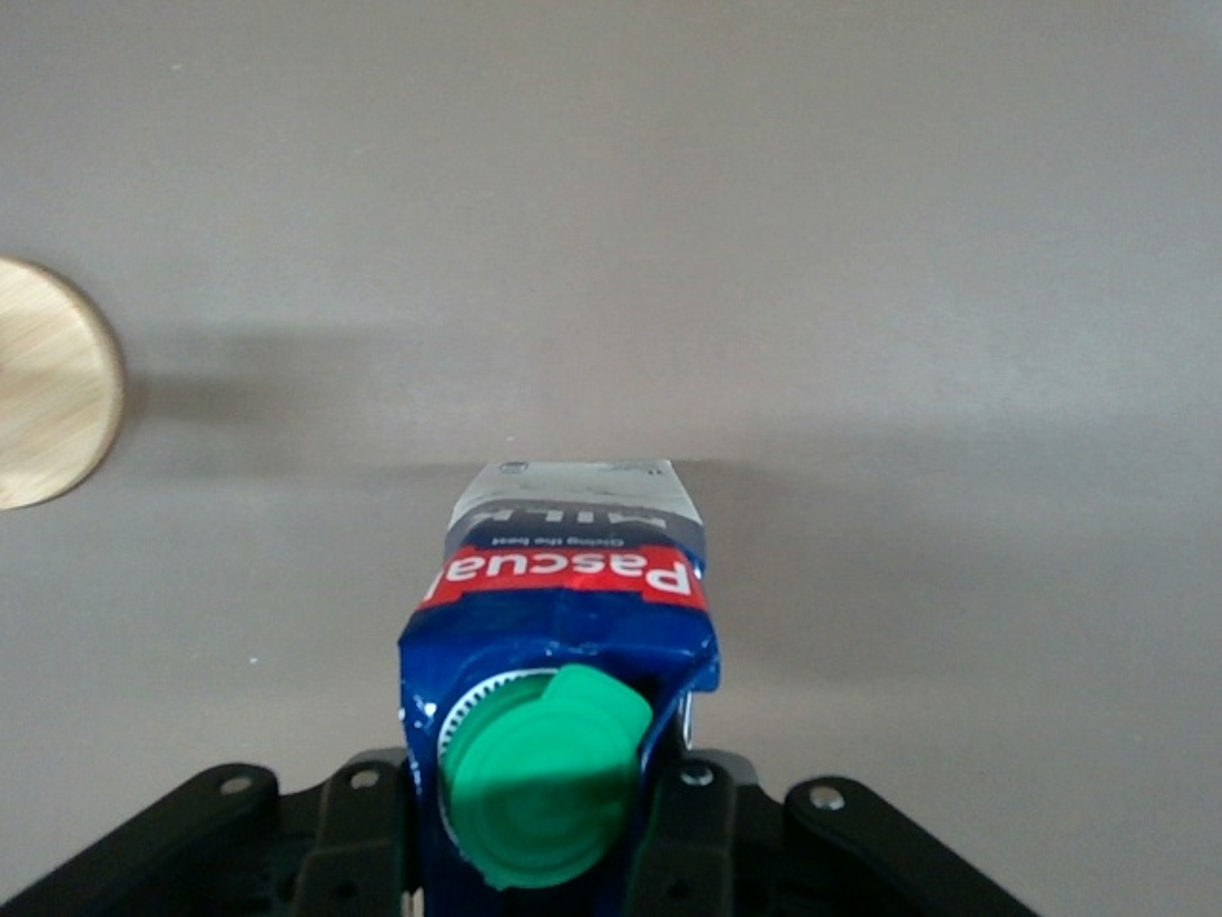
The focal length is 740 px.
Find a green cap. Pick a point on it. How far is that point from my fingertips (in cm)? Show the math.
Where the fingertips would meet: at (570, 746), depth ≈ 16.4 cm
Green cap: at (541, 765), depth ≈ 11.0 cm
Forward = object depth - fingertip depth = 11.0 - 16.4 = -5.4 cm
Right of the fingertips ≈ -0.1 cm
Down from the fingertips ≈ -1.8 cm
Distance = sqrt(forward^2 + right^2 + down^2) = sqrt((-5.4)^2 + (-0.1)^2 + (-1.8)^2) = 5.7 cm
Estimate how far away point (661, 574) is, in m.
0.14
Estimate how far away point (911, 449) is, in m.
0.38
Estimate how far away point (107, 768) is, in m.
0.38
